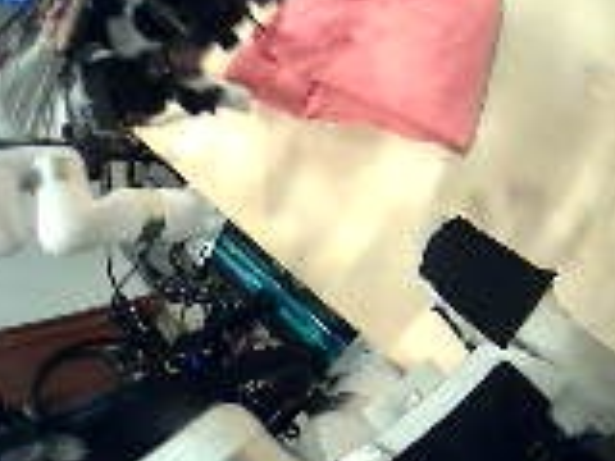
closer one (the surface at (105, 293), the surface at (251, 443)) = the surface at (251, 443)
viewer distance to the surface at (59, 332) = 117.5 cm
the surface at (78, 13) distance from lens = 79.9 cm
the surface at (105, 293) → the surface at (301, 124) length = 177.8 cm
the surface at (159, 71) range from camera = 20.4 cm
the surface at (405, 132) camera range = 32.3 cm
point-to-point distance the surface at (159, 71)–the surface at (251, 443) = 30.8 cm
